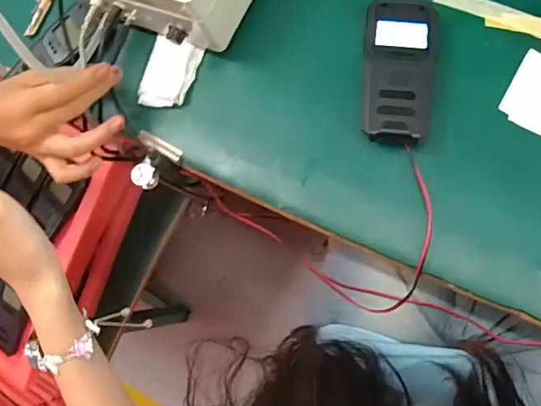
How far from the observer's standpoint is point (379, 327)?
0.537 meters

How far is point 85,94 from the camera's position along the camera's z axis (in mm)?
405

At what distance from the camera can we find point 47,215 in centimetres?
65.6

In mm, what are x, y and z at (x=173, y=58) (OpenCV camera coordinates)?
(-92, -132, 449)

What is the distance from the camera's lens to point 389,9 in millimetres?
399

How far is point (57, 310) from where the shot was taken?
30.5cm

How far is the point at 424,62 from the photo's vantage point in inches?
15.15

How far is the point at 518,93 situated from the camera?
0.385 m

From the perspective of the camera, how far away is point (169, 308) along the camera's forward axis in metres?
1.101

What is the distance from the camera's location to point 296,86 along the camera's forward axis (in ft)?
1.415
